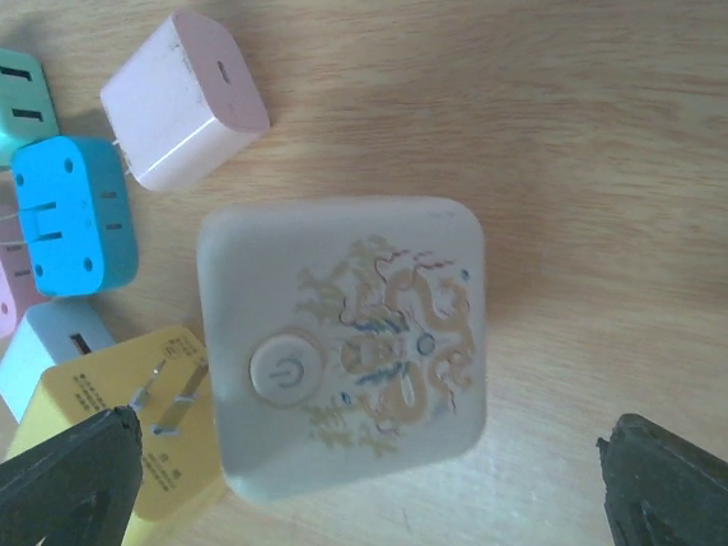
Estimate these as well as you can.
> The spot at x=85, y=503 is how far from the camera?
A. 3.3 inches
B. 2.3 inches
A
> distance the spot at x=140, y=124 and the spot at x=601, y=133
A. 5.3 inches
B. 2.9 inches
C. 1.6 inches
A
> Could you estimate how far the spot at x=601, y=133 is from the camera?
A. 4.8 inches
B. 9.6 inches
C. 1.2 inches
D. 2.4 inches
A
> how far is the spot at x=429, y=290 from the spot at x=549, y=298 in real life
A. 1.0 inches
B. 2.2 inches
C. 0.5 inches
B
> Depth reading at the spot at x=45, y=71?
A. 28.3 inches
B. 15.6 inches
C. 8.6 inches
C
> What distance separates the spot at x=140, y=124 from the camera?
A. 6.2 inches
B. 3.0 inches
A
